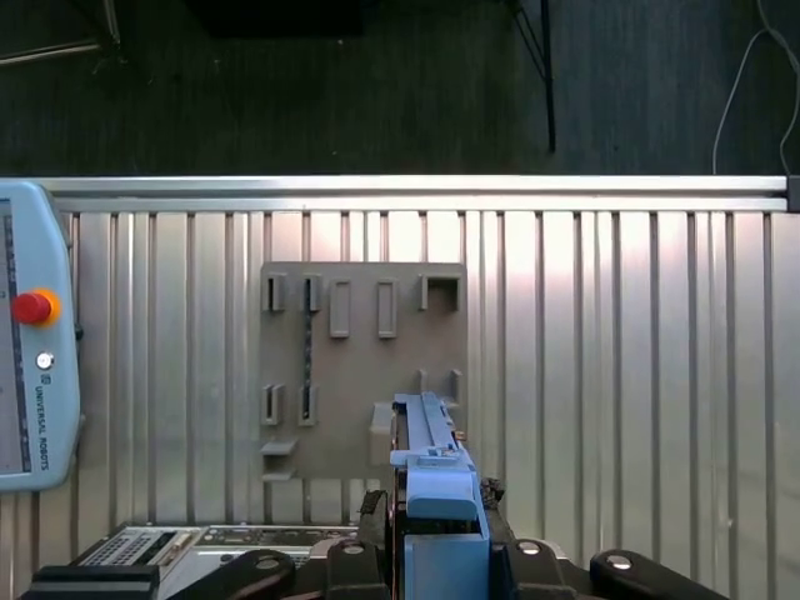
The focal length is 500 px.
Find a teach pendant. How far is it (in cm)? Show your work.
Pixel: (31, 349)
Endpoints: (40, 186), (40, 489)
Size in the image = 489 - 186 = 303 px
Real size: about 28.7 cm
Distance from the camera = focal length * real size / size in the image = 500 * 28.7 / 303 = 47.4 cm
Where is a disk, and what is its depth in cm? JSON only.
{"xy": [431, 458], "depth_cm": 14.5}
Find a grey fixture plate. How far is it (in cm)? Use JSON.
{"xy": [363, 363], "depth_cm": 49.3}
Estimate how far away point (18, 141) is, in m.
1.326
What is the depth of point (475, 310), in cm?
50.5
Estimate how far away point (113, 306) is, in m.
0.502
